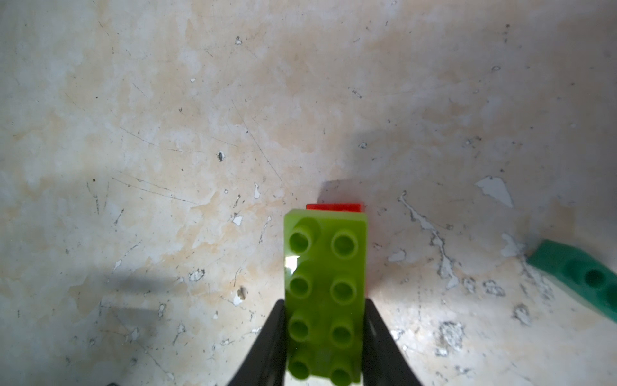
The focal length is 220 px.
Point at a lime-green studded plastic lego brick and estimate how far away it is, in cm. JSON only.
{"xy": [324, 235], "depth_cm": 7.4}
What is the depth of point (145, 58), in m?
0.178
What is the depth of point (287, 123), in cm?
14.6
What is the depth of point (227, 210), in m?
0.157
